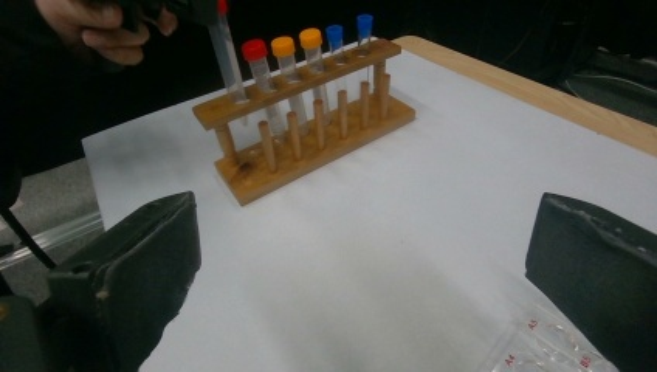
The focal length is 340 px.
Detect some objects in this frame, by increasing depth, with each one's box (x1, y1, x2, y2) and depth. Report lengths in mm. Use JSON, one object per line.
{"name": "blue capped test tube", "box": [325, 25, 347, 91], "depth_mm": 340}
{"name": "wooden test tube rack", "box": [192, 39, 415, 206], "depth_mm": 352}
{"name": "blue capped test tube", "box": [356, 14, 373, 56], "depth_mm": 354}

